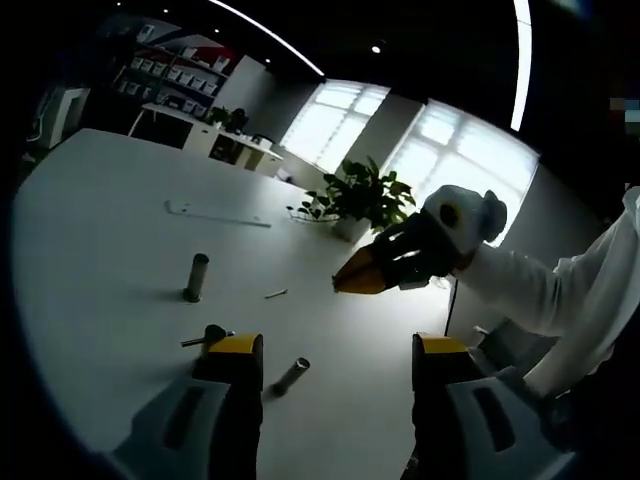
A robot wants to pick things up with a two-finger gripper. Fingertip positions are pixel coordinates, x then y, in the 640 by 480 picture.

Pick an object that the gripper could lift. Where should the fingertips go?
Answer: [[182, 272], [211, 282]]

